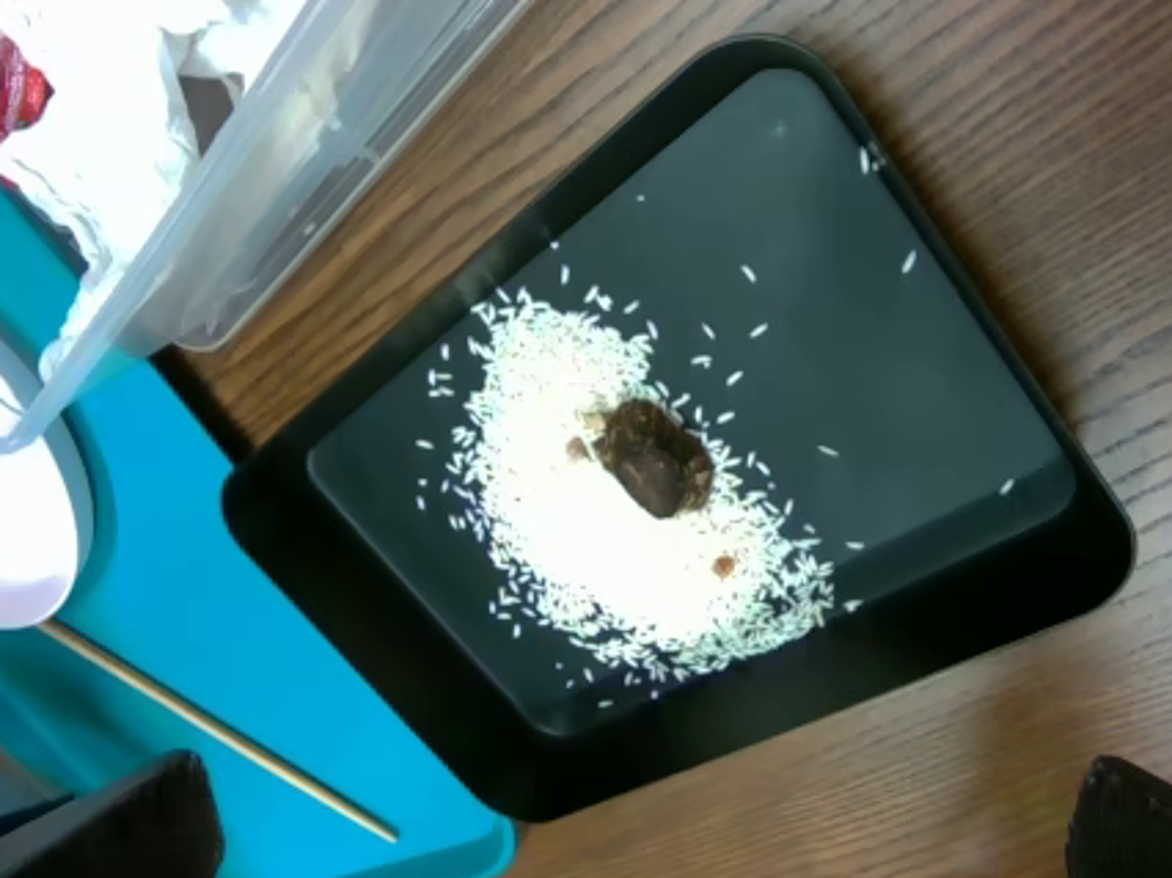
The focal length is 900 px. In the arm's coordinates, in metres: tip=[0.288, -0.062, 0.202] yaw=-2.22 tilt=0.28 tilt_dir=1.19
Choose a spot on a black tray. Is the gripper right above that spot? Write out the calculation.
Black tray: pixel (735, 180)
Going straight down, the gripper lands at: (825, 275)
Gap right in the picture ≈ -0.029 m
Gap up in the picture ≈ 0.026 m
Picture right, in the arm's axes = (cos(yaw), sin(yaw)) = (cos(-2.22), sin(-2.22)) = (-0.605, -0.797)
Picture up, in the arm's axes = (-sin(yaw), cos(yaw)) = (0.797, -0.605)
Move = gap right · picture right + gap up · picture up = -0.029 · (-0.605, -0.797) + 0.026 · (0.797, -0.605) = (0.038, 0.007) m
Target = tip + move = (0.288, -0.062) + (0.038, 0.007) = (0.326, -0.055) m
Length of the move = √(0.038² + 0.007²) = 0.039 m
Lined up (within 0.02 m)? 0.039 ≥ 0.02, so no
